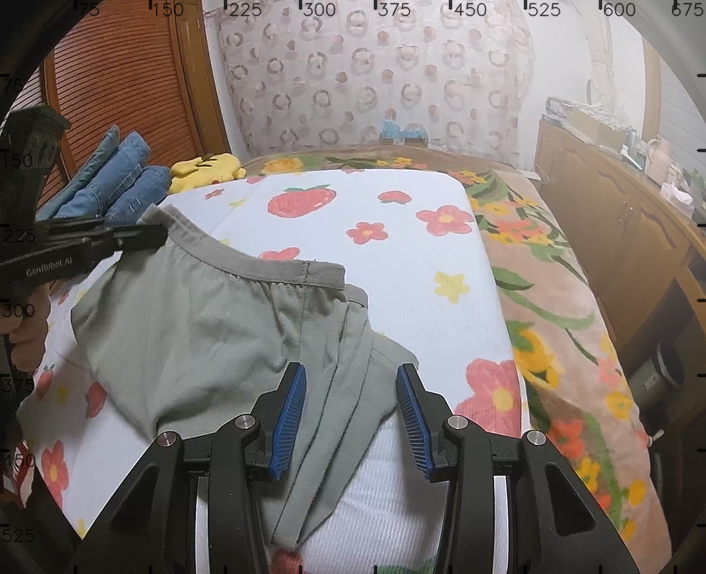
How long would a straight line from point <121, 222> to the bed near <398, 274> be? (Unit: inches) 17.0
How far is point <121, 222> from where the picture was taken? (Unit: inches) 12.3
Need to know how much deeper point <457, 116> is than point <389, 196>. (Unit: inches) 48.0
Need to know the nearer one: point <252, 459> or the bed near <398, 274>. point <252, 459>
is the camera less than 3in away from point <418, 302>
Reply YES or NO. NO.
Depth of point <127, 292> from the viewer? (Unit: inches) 5.5
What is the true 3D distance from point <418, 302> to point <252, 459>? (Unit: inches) 5.3
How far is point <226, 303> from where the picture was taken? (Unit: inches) 6.1
